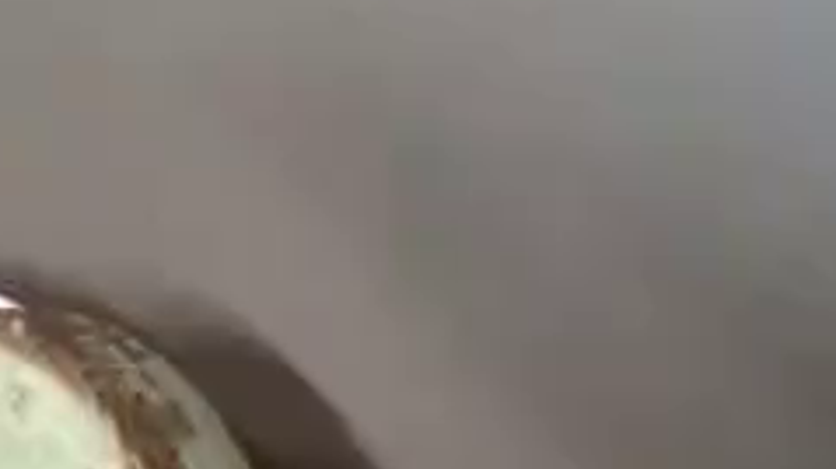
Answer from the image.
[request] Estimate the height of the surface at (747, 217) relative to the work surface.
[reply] roughly 0.0 cm
